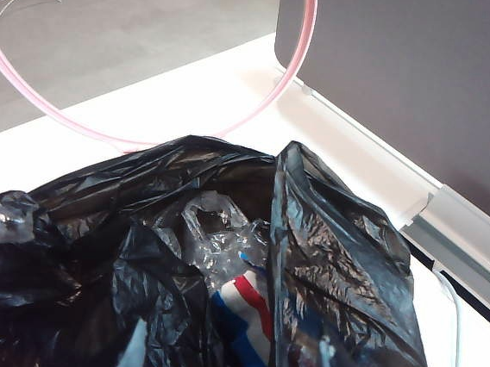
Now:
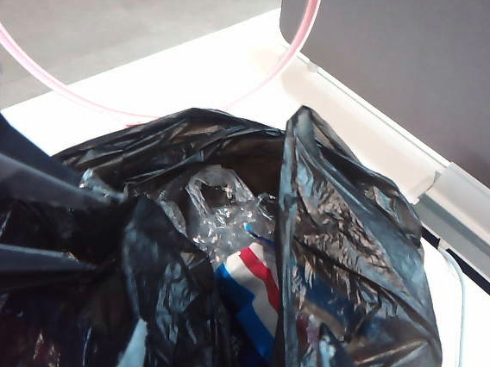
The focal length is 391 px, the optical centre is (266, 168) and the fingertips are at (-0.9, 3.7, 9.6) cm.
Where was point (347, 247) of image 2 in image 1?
[336, 279]
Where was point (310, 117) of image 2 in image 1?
[299, 151]
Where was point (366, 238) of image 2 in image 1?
[354, 269]
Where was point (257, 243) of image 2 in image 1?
[251, 271]
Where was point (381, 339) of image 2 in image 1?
out of view
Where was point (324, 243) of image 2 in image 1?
[314, 275]
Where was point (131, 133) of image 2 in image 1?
[129, 161]
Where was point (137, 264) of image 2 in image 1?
[129, 298]
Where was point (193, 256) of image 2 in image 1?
[188, 285]
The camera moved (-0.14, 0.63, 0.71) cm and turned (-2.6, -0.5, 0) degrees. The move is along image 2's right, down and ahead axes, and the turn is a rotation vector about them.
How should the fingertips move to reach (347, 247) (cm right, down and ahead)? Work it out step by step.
In image 1: (336, 279)
Lens distortion: small
Corrected for the turn = (336, 279) rotated by (2.6, 0.5, 0) degrees = (339, 260)
Disparity in y = 260 − 247 = 13 px
Pixels from centre = 260 − 168 = 92 px
Depth = (focal length × move down − pixels from centre × move ahead) / disparity = (391 × 0.63 − 92 × 0.71) / 13 = (246.33 − 65.32) / 13 = 181.01 / 13 = 13.9 cm
Right of the camera = (x − centre x) × depth / focal length = (347 − 266) × 13.9 / 391 = 2.9 cm
Down from the camera = (y − centre y) × depth / focal length = (247 − 168) × 13.9 / 391 = 2.8 cm
From the fingertips = (right, down, depth) − fingertips = (2.9, 2.8, 13.9) − (-0.9, 3.7, 9.6) = (3.8, -0.9, 4.3) cm
Would the fingertips close on that exact spot? no
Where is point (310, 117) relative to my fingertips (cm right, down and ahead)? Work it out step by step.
In image 1: (299, 151)
Lens distortion: small
Corrected for the turn = (299, 151) rotated by (2.6, 0.5, 0) degrees = (303, 133)
Disparity in y = 133 − 117 = 16 px
Pixels from centre = 133 − 168 = -35 px
Depth = (focal length × move down − pixels from centre × move ahead) / disparity = (391 × 0.63 − (-35) × 0.71) / 16 = (246.33 − (-24.85)) / 16 = 271.18 / 16 = 16.9 cm
Right of the camera = (x − centre x) × depth / focal length = (310 − 266) × 16.9 / 391 = 1.9 cm
Down from the camera = (y − centre y) × depth / focal length = (117 − 168) × 16.9 / 391 = -2.2 cm
From the fingertips = (right, down, depth) − fingertips = (1.9, -2.2, 16.9) − (-0.9, 3.7, 9.6) = (2.8, -5.9, 7.3) cm
Would the fingertips close on that exact spot? no
